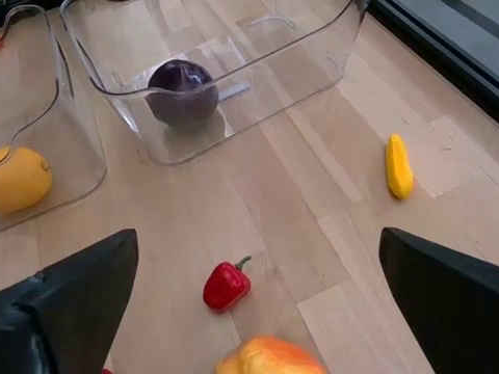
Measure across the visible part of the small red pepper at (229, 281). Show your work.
Physical size ≈ 2.8 cm
Edges: (216, 267), (242, 296)
Size in the image = sqrt((242 - 216)^2 + (296 - 267)^2) = 39 px
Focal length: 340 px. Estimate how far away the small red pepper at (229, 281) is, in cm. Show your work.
Distance from the camera = focal length * physical size / size in the image = 340 * 2.8 / 39 = 24.4 cm
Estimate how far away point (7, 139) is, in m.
0.382
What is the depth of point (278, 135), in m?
0.336
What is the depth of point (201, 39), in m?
0.429
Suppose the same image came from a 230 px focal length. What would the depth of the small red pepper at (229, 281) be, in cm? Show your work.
Distance from the camera = focal length * physical size / size in the image = 230 * 2.8 / 39 = 16.5 cm
